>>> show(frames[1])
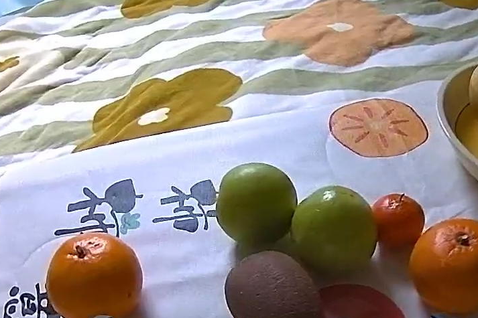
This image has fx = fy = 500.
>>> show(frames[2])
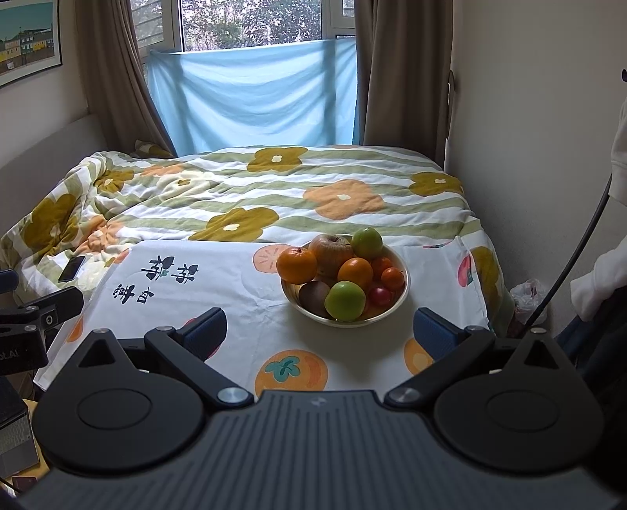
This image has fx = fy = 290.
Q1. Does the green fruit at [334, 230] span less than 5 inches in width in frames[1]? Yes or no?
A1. yes

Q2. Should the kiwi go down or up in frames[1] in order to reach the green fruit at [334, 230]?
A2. up

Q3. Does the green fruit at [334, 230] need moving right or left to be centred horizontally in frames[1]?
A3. left

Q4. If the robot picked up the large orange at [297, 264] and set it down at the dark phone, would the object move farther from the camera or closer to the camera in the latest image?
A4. farther

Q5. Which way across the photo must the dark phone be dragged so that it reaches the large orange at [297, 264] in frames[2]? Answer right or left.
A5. right

